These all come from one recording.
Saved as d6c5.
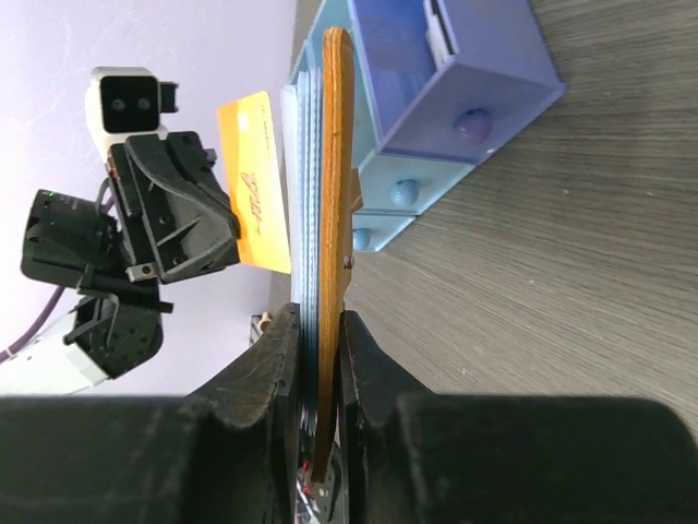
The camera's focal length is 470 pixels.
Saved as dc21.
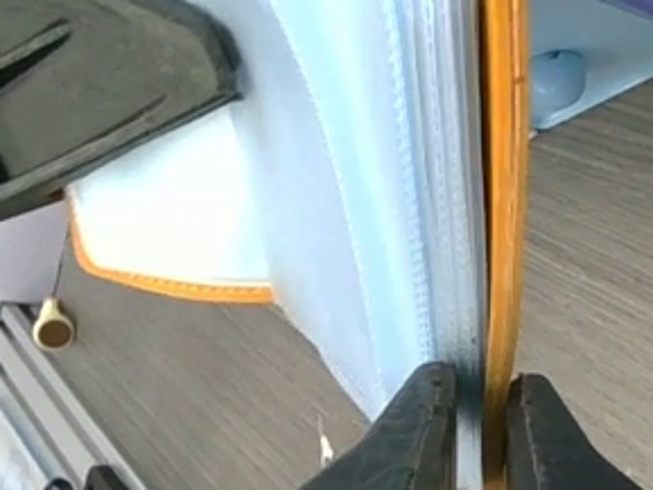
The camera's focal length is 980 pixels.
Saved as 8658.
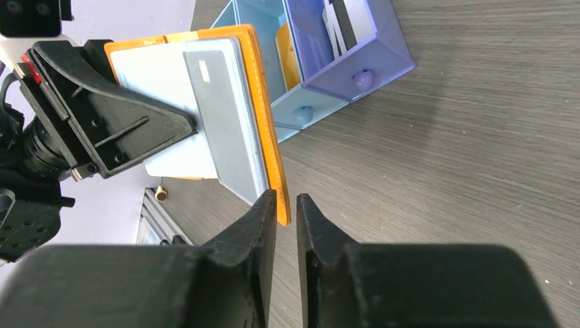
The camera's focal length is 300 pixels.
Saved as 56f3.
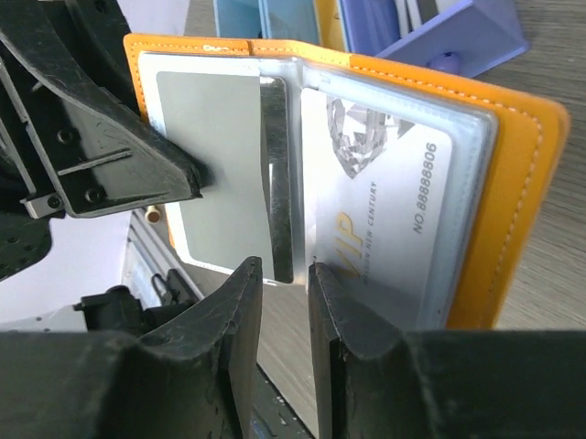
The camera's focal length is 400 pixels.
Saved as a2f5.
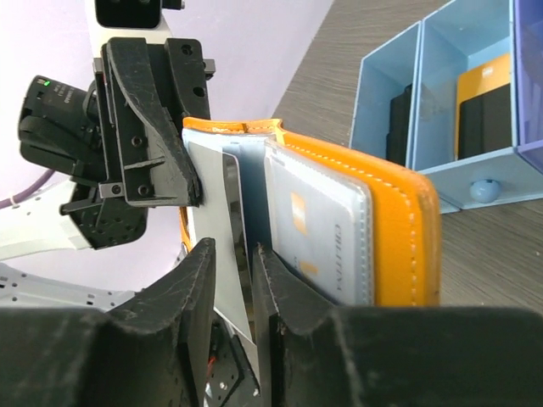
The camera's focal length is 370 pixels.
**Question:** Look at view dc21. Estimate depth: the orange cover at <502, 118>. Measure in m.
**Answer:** 0.131 metres.

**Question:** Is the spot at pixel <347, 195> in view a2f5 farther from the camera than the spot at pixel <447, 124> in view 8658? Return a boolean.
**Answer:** False

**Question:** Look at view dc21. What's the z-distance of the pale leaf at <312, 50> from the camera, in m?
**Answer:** 0.147 metres.

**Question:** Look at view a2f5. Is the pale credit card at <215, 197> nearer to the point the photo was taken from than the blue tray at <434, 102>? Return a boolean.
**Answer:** True

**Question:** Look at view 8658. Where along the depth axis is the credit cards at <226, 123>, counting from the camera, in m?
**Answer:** 0.175 metres.

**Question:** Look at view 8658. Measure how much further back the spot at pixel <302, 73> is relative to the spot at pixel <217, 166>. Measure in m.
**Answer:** 0.063 metres.

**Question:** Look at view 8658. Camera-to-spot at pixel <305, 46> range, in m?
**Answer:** 0.280 metres.

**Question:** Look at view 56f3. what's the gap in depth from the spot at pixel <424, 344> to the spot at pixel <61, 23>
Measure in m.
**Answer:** 0.147 metres.

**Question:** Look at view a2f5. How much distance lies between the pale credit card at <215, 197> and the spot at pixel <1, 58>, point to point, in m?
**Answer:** 0.643 metres.

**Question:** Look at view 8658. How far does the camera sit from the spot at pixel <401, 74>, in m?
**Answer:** 0.273 metres.

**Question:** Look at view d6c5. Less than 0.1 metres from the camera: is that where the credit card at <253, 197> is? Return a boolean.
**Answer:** False

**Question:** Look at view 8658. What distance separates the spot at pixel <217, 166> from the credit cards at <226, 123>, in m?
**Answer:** 0.041 metres.

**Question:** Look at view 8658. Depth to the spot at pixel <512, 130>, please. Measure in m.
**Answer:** 0.213 metres.

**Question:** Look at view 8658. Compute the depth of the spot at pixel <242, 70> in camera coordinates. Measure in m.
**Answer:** 0.150 metres.

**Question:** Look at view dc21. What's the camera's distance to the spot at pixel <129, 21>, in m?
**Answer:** 0.177 metres.

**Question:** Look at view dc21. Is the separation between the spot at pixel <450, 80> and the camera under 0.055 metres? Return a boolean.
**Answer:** False

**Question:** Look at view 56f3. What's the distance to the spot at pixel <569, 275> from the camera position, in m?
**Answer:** 0.214 metres.

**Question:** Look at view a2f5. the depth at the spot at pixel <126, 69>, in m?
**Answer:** 0.201 metres.

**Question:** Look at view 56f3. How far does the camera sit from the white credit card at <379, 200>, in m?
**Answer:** 0.112 metres.

